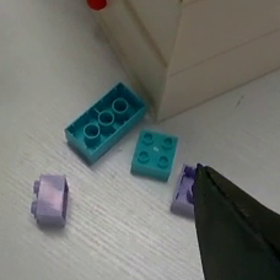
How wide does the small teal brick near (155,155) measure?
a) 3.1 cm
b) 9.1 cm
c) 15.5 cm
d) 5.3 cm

a

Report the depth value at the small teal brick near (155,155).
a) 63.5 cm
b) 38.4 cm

b

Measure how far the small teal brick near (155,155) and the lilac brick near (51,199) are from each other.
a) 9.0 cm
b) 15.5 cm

a

